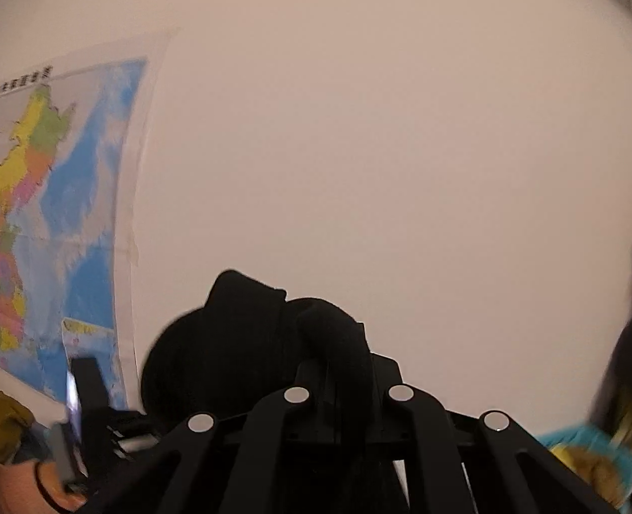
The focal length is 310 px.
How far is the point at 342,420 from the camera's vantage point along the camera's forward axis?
7.3 cm

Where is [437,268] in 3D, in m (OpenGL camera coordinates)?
(0.156, -0.015, -0.377)

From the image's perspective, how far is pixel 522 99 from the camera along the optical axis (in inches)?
13.80

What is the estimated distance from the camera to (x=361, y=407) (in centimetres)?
7.5

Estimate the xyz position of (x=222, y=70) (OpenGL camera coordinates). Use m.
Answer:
(-0.128, 0.244, -0.344)

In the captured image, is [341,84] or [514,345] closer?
[341,84]

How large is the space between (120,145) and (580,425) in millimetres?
1015

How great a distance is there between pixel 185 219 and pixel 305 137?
0.590ft

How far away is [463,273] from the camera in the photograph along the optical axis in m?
0.38

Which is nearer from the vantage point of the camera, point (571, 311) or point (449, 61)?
point (449, 61)

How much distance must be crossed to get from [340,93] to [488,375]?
45.5cm

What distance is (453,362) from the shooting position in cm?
39.2

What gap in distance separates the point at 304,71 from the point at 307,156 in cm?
11.8

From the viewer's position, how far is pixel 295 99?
0.35 m

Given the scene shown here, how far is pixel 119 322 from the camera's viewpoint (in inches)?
14.92

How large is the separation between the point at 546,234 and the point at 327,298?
0.34 meters

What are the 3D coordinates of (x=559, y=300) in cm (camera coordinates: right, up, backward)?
(39.2, -7.2, -38.7)

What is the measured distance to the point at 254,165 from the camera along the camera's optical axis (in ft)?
1.18

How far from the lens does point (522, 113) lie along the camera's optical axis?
0.35 meters

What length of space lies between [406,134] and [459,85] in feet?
0.39

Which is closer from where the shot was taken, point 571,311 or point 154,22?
point 154,22
